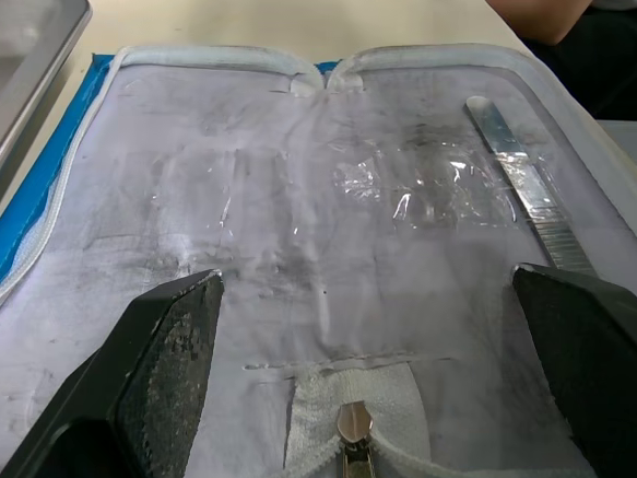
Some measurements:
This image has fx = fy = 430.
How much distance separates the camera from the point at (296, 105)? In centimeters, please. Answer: 17.2 cm.
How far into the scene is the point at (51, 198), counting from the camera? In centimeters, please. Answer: 13.7 cm.
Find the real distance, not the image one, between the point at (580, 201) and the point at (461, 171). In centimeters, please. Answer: 3.6 cm.
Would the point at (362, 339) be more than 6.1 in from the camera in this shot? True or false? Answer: False.
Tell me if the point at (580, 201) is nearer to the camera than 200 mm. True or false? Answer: True.
